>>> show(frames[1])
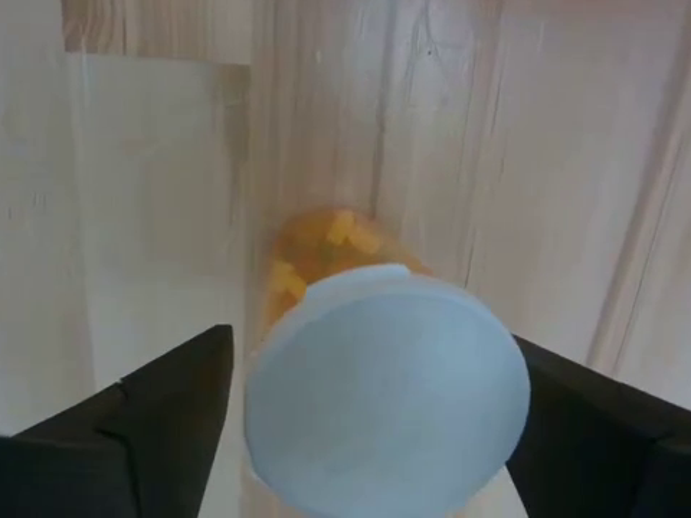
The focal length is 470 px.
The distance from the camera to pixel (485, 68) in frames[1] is 12.4 cm.
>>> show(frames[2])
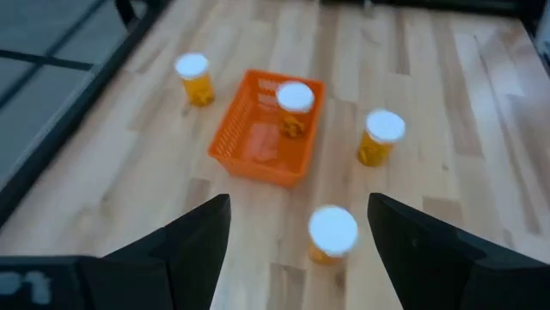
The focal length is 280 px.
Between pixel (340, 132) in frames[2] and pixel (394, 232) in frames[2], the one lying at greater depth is pixel (340, 132) in frames[2].
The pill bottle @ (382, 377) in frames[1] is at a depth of 7.3 cm.
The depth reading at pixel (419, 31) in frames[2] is 54.0 cm.
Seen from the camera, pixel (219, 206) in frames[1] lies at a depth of 12.3 cm.
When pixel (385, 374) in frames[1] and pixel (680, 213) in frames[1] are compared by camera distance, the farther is pixel (680, 213) in frames[1].
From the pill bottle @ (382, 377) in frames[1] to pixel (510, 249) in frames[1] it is 8.4 cm.
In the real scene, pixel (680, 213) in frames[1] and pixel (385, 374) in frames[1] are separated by 12.4 cm, point to point.
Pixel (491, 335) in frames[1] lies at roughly 7.3 cm from the camera.
